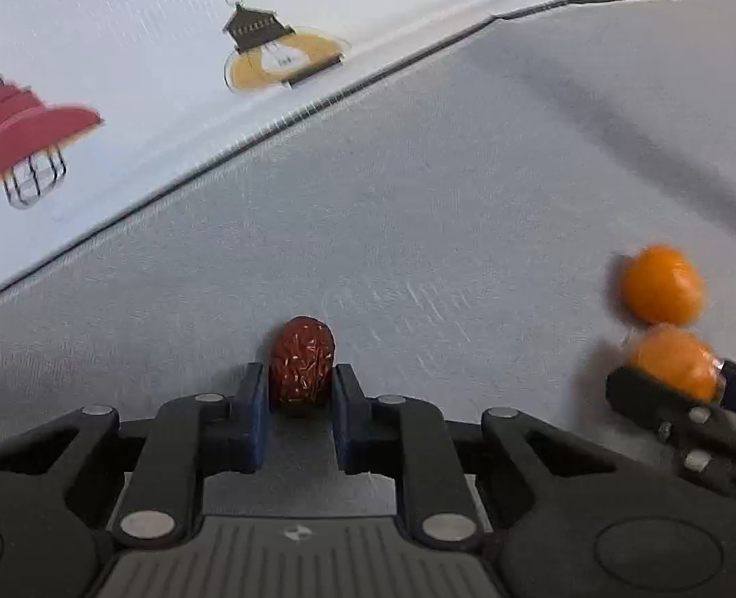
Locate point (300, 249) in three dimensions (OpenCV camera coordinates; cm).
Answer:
(-2.6, -1.9, 19.2)

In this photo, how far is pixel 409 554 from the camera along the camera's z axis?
0.059 metres

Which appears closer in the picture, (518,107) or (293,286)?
(293,286)

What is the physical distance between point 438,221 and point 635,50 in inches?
8.43

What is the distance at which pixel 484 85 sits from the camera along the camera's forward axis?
24.4 centimetres

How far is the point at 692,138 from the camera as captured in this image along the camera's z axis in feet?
0.816

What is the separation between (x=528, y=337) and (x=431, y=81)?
0.445 ft

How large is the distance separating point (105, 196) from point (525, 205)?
0.595ft

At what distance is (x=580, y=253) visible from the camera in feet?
0.688

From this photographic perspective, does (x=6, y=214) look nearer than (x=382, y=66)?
Yes

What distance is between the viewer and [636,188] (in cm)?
23.1

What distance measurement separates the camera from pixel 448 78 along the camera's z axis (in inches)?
9.55

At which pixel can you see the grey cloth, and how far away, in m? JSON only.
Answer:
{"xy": [455, 206], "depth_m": 0.210}

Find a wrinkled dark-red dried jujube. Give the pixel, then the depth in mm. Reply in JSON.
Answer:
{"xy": [302, 368], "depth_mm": 148}

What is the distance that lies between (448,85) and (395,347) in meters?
0.141

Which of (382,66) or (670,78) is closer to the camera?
(382,66)

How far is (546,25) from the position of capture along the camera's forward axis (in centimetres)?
27.0

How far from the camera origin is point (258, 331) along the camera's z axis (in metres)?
0.177

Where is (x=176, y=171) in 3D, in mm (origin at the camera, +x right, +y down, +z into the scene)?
(-80, -54, 202)
